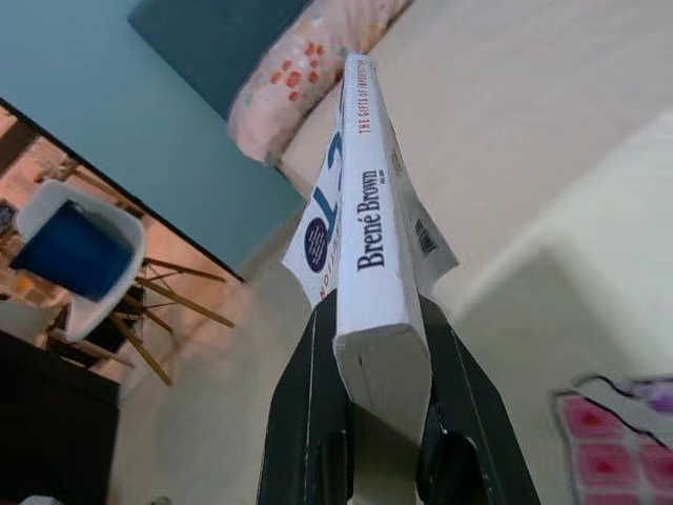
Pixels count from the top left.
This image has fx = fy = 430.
The z-distance from the camera to the spot at (476,24) is 803 mm.
The spot at (302,88) has a depth from the camera of 1128 mm.
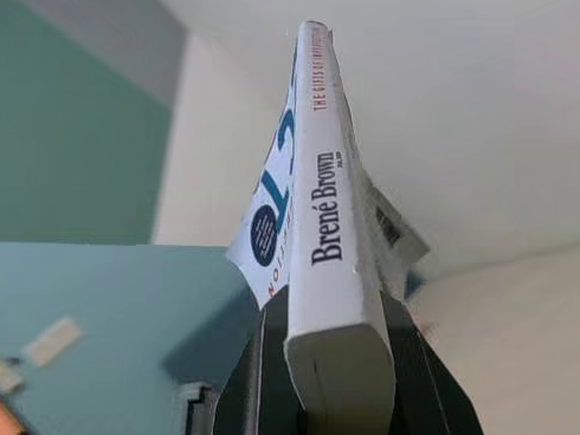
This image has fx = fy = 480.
The z-distance from the camera to the spot at (365,323) is 61 mm.
The spot at (469,421) has a depth from the camera of 66 mm.
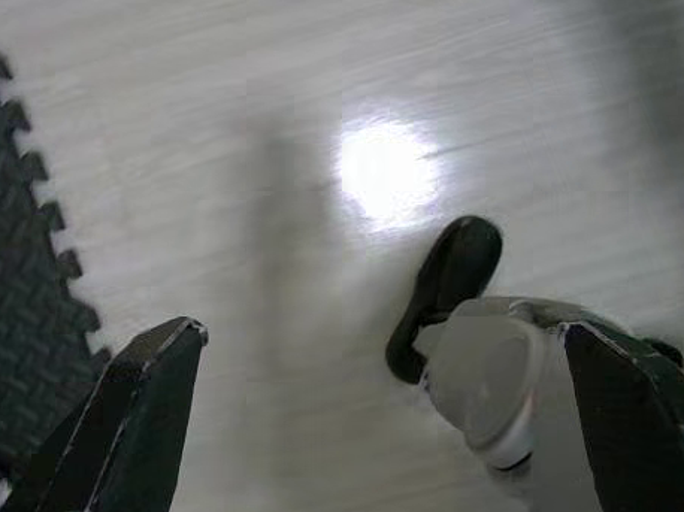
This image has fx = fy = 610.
The z-distance from the camera to the spot at (372,8) is 585 mm.
The spot at (574,111) has a depth from the camera of 584 mm.
